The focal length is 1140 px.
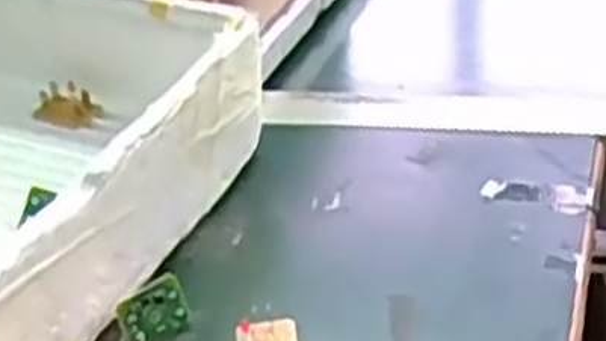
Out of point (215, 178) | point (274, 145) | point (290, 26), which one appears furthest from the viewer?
point (290, 26)

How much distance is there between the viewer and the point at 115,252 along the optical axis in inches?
18.95

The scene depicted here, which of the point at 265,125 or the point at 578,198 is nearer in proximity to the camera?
the point at 578,198

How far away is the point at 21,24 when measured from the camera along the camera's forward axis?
0.614 metres

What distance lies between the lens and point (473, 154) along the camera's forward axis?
1.877ft

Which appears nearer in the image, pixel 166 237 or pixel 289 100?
pixel 166 237

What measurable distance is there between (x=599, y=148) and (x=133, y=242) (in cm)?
23.9

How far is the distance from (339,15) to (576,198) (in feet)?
1.018

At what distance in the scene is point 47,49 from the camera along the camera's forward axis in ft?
2.003

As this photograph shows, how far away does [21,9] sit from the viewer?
0.609 m

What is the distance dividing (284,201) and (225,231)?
4.4 centimetres

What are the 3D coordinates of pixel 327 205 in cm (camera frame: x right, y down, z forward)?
(1.2, 1.8, 56.1)

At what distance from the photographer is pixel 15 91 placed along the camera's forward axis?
63.0 centimetres

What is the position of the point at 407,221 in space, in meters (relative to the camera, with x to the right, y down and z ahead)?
(0.050, 0.024, 0.538)

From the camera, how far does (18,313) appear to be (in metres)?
0.420

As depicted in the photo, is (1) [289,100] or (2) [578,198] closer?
(2) [578,198]

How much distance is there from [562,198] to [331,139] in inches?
5.36

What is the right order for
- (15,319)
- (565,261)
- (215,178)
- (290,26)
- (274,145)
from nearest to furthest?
(15,319) → (565,261) → (215,178) → (274,145) → (290,26)

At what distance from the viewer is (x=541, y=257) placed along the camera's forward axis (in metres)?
0.501

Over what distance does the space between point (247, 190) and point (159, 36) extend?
89 mm

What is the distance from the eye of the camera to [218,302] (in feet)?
1.665

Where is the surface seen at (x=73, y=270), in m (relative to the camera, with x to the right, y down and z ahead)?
(-0.090, 0.040, 0.453)

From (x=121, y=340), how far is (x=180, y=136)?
0.310ft
